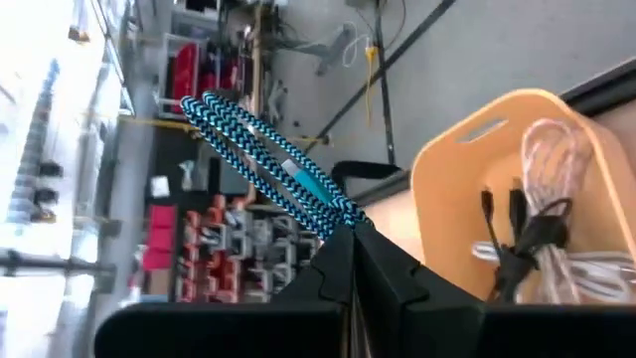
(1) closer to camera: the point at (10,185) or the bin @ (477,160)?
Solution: bin @ (477,160)
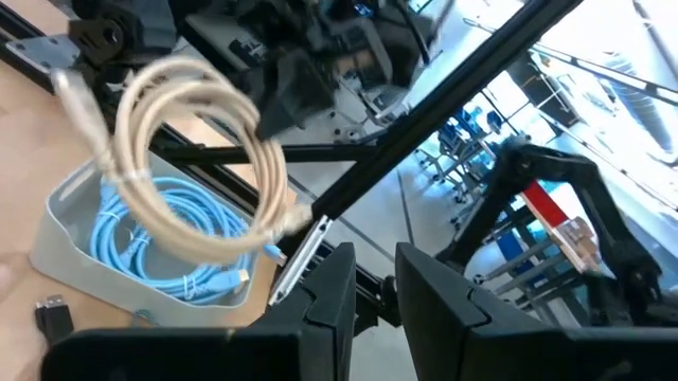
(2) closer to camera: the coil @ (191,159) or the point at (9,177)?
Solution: point at (9,177)
